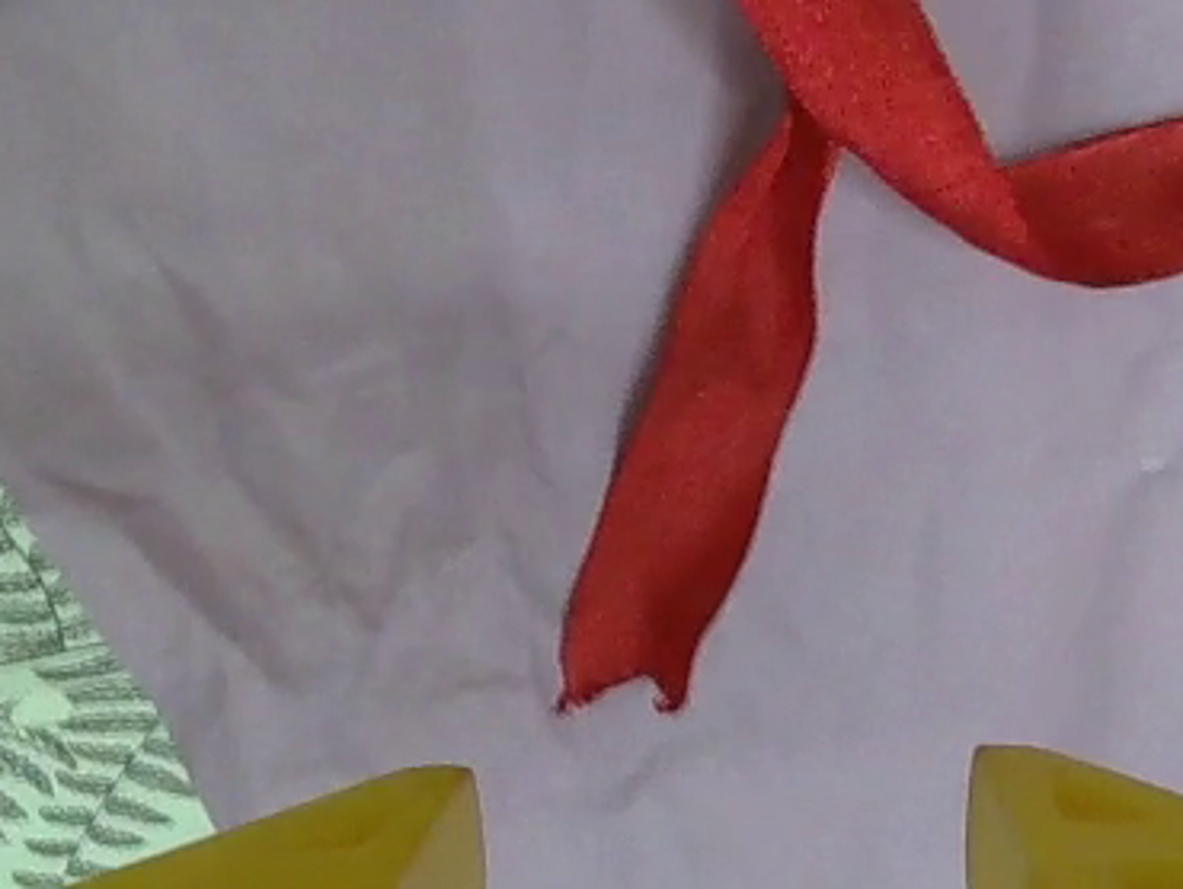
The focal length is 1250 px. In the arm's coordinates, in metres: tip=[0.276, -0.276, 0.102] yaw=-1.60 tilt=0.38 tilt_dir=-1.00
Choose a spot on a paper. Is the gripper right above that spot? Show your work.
Paper: at (302, 231)
Going straight down, the gripper lands at: (537, 511)
Gap right in the image: about -0.026 m
Gap up in the image: about 0.037 m
Image right, in the arm's axes = (cos(yaw), sin(yaw)) = (cos(-1.60), sin(-1.60)) = (-0.029, -1.000)
Image up, in the arm's axes = (-sin(yaw), cos(yaw)) = (1.000, -0.029)
Move = gap right * image right + gap up * image up = -0.026 * (-0.029, -1.000) + 0.037 * (1.000, -0.029) = (0.038, 0.025) m
Goal = tip + move = (0.276, -0.276) + (0.038, 0.025) = (0.314, -0.251) m
Length of the move = sqrt(0.038^2 + 0.025^2) = 0.045 m
Lined up (within 0.02 m)? 0.045 >= 0.02, so no
